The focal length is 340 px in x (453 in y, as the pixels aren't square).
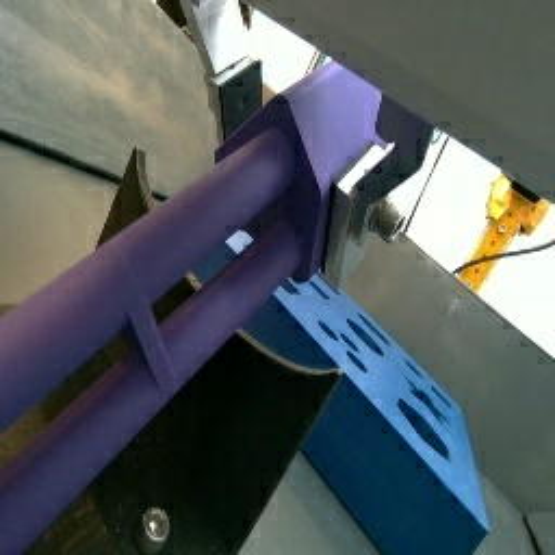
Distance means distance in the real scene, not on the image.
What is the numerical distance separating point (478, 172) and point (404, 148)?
1.321 m

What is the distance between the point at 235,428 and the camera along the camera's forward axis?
0.418ft

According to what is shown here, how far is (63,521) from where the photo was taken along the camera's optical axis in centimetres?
10.0

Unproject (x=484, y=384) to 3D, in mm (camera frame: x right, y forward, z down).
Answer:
(294, 461, 111)

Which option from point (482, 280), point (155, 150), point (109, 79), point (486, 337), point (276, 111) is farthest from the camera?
point (482, 280)

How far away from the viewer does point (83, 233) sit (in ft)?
0.789

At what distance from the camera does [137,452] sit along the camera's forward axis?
0.434ft

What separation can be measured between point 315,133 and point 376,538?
182mm

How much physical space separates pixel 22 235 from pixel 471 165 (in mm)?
1343

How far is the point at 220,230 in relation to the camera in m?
0.091

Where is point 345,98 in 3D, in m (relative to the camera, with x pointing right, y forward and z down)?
(0.025, 0.111, -0.044)

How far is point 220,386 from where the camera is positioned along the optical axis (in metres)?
0.130

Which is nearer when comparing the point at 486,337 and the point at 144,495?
the point at 144,495

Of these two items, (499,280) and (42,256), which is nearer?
(42,256)

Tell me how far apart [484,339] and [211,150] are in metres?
0.448

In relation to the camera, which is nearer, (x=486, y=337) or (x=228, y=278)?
(x=228, y=278)

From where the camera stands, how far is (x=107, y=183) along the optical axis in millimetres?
338

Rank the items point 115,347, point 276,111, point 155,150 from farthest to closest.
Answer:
point 155,150
point 115,347
point 276,111

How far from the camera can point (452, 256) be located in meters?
1.187

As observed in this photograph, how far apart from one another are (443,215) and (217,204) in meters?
1.281

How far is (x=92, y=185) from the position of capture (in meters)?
0.312

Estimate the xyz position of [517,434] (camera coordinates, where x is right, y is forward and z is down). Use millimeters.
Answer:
(323, 439, 155)
